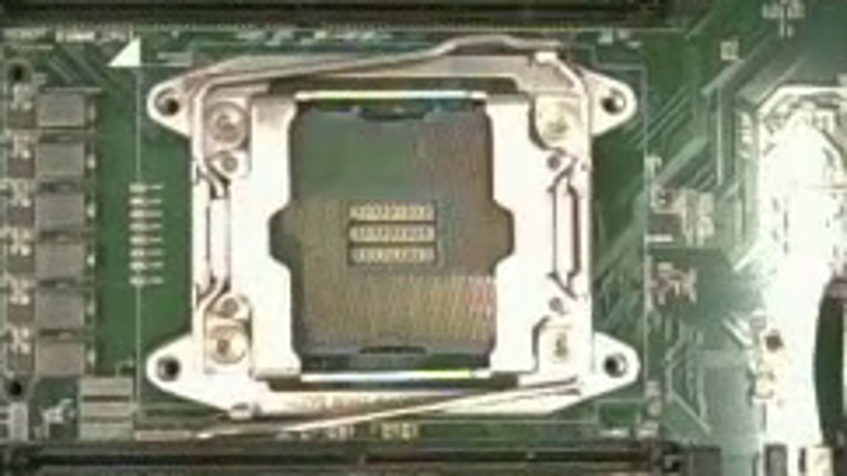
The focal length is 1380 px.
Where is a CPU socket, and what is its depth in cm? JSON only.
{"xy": [393, 204], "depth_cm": 29.1}
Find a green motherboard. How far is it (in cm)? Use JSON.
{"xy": [285, 239], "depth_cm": 29.0}
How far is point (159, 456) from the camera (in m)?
0.289
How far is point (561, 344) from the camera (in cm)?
28.9
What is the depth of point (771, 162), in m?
0.296
